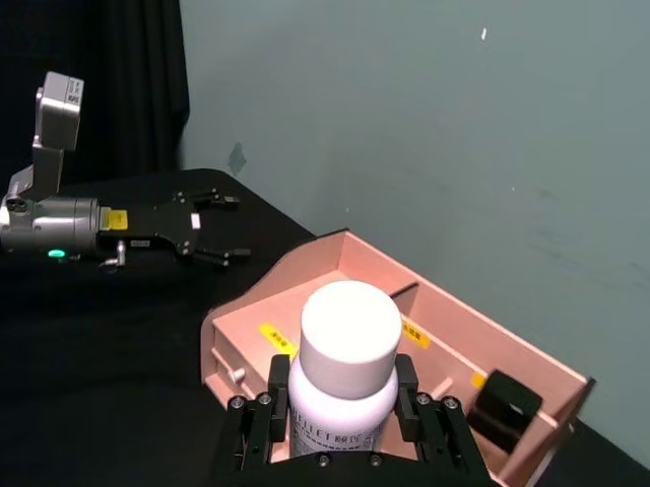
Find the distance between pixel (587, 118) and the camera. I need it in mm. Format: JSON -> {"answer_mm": 390}
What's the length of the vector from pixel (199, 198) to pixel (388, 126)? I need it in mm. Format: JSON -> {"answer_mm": 283}
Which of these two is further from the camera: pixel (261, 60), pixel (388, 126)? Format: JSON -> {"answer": "pixel (261, 60)"}
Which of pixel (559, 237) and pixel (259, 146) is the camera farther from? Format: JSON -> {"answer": "pixel (259, 146)"}
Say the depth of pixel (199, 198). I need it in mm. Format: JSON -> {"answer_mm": 453}
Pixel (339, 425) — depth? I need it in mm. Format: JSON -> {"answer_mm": 133}
